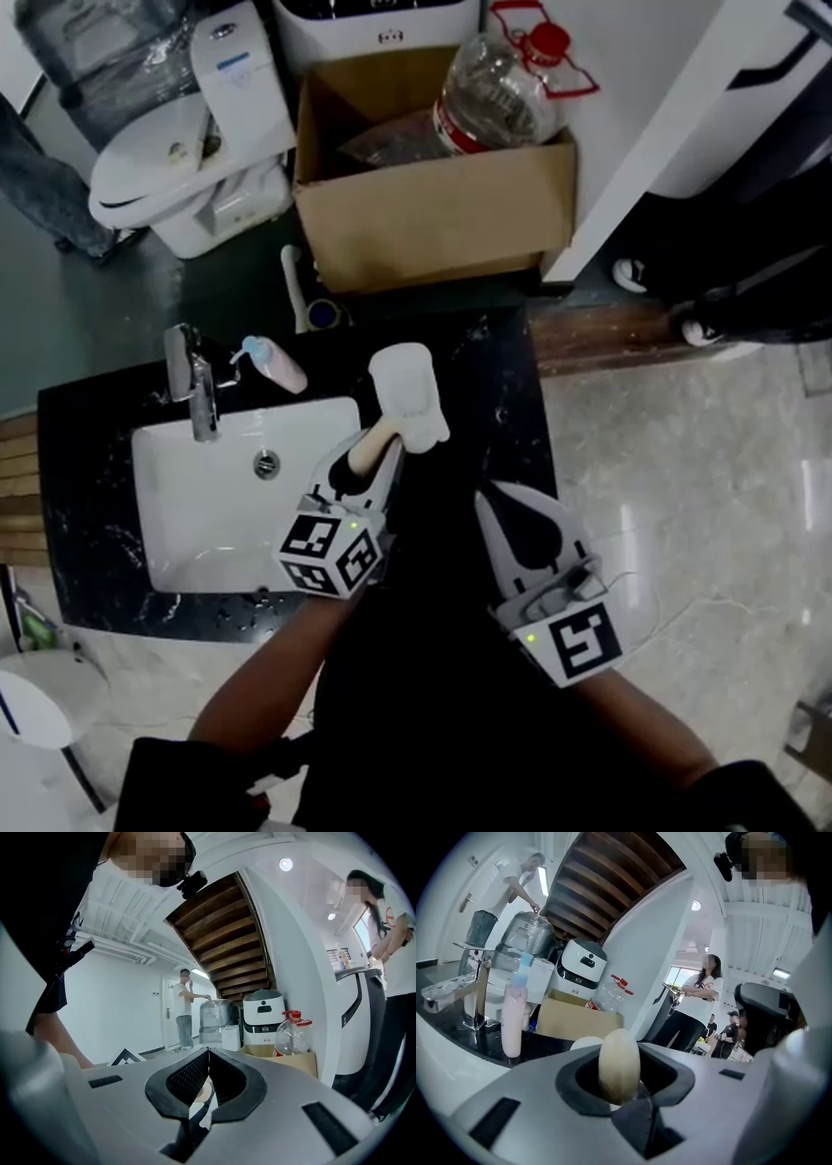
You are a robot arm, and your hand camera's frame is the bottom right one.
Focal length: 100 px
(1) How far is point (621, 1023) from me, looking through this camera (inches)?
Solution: Somewhere near 28.7in.
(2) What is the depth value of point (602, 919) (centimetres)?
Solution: About 141.6cm.
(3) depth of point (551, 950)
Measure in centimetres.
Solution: 137.0cm.
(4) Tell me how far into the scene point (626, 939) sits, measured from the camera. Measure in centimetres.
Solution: About 121.0cm.
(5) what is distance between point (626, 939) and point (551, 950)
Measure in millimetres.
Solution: ~1303mm
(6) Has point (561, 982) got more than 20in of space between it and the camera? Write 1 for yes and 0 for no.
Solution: 1
